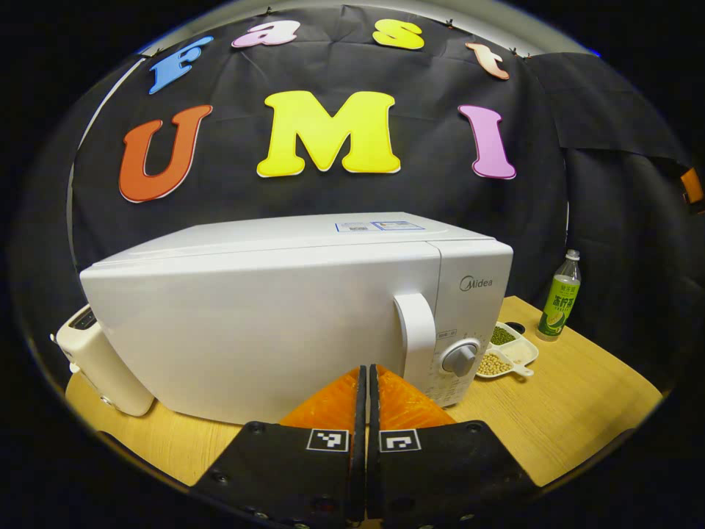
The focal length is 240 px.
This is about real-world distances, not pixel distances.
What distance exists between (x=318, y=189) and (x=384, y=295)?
1.427 feet

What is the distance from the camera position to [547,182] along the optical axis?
1.694 ft

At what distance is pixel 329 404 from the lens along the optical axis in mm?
93

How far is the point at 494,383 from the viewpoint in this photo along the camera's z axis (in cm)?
25.8

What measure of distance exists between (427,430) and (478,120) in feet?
2.556

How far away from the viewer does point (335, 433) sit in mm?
64

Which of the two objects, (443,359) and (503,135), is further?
(503,135)

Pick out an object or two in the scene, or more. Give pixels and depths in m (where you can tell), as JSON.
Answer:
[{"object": "grey round control knob", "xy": [460, 358], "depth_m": 0.166}, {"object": "cream-white toaster-like appliance", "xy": [103, 364]}, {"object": "boxy white microwave oven", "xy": [286, 316], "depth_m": 0.141}]

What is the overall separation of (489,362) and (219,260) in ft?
1.256

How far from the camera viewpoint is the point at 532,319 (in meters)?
0.407

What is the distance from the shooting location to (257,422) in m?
0.067

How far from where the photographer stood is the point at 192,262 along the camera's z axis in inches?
4.98

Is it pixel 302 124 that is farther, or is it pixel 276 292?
pixel 302 124

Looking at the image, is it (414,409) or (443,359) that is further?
(443,359)

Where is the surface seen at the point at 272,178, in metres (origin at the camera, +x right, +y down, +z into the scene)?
(-0.184, -0.219, 0.480)

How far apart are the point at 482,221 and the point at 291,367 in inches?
24.58

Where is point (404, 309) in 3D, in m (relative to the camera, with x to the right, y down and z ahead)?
(0.031, 0.031, 0.138)

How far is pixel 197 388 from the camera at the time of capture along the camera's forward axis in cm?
15.6
